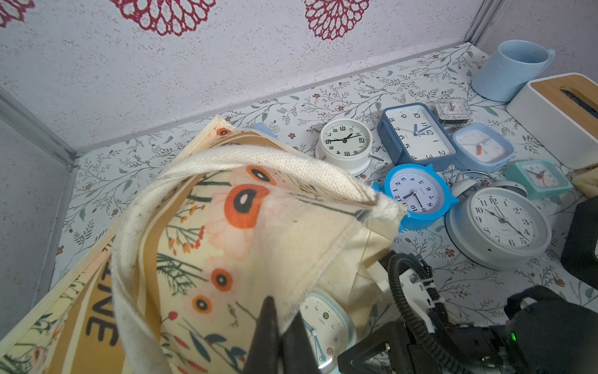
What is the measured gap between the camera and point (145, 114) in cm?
51.6

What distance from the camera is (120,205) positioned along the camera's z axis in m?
0.423

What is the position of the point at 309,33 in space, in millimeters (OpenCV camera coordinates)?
(23, -341, 518)

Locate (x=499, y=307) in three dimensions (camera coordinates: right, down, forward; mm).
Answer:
(283, 159, 338)

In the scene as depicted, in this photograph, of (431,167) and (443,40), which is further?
(443,40)

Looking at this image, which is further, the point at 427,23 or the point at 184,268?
the point at 427,23

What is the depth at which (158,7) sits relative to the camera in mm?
378

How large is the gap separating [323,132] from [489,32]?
2.080 feet

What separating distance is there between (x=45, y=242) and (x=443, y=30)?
1073mm

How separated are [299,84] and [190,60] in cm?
26.9

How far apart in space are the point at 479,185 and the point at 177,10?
25.16 inches

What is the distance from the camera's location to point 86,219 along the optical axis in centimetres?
40.8

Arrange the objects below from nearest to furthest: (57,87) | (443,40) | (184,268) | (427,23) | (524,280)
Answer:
(184,268), (524,280), (57,87), (427,23), (443,40)

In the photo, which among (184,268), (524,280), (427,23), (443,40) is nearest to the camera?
(184,268)

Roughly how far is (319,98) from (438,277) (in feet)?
1.428

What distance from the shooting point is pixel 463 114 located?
49.0cm

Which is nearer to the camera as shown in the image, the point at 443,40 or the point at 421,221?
the point at 421,221

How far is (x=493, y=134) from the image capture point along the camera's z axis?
17.86 inches

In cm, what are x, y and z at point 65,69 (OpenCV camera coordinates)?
(-45.3, -21.4, 39.0)

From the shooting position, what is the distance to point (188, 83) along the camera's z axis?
1.637 ft

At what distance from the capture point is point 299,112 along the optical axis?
0.542 meters

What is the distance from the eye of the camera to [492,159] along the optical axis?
0.433 m

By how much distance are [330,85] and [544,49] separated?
1.494 feet
